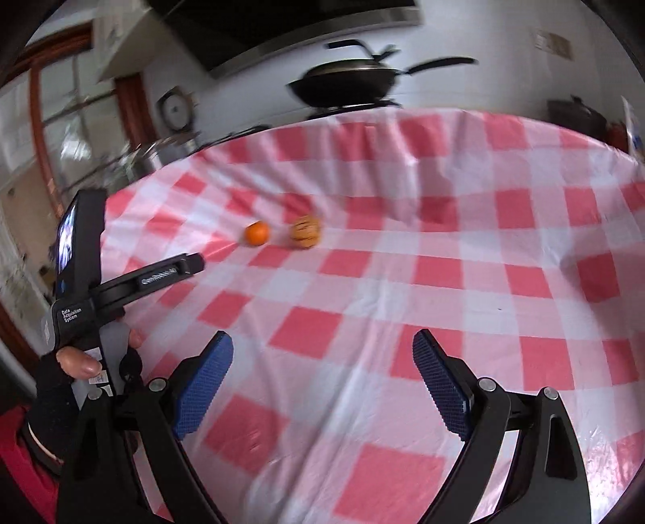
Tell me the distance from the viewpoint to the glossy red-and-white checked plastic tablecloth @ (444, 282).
241 mm.
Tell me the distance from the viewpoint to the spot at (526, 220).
241 mm.
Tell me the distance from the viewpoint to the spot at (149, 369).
209 mm.
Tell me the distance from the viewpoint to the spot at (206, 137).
1052 mm.
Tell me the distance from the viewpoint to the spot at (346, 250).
328 mm.
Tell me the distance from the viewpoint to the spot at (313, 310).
248 mm.
